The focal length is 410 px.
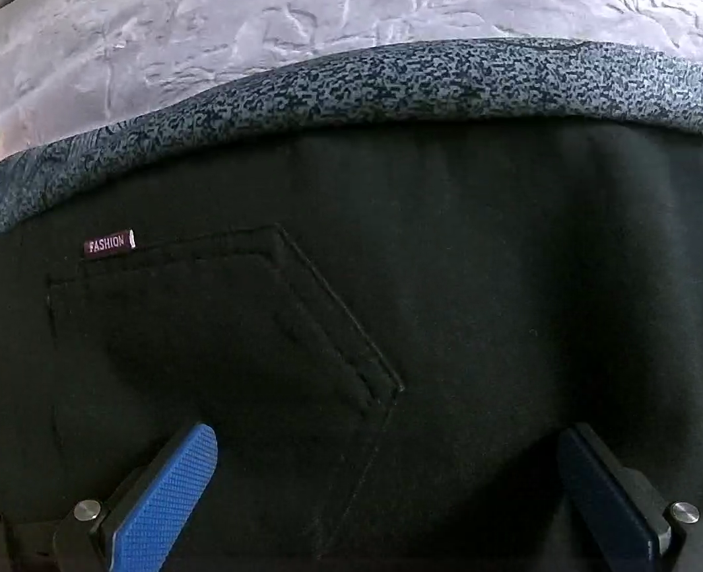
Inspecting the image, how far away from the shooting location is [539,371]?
0.087 m

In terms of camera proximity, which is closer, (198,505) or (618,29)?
(198,505)

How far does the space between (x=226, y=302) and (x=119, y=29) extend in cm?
19.1

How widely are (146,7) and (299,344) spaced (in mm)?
211

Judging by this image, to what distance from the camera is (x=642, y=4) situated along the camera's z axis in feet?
0.393

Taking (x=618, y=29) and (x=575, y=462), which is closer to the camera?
(x=575, y=462)

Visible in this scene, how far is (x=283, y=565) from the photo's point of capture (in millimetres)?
88

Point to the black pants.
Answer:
(447, 351)

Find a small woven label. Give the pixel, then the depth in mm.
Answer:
(110,242), 103 mm

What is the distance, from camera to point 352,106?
0.321ft

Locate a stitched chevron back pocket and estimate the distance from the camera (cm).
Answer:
(235, 351), 9.6 cm

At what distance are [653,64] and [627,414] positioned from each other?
0.112 metres

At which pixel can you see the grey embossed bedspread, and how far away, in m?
(316, 7), 0.142 m

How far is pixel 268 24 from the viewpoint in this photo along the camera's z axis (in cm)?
14.4

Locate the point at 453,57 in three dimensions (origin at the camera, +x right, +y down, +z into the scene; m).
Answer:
(0.026, -0.061, 0.094)

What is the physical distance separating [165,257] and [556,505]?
4.73 inches

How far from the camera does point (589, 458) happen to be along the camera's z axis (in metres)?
0.073

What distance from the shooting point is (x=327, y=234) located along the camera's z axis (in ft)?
0.317

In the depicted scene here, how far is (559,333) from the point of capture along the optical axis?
8.8 centimetres

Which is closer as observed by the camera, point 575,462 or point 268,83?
point 575,462

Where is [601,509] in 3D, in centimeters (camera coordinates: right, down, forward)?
(5.3, 4.8, 6.5)
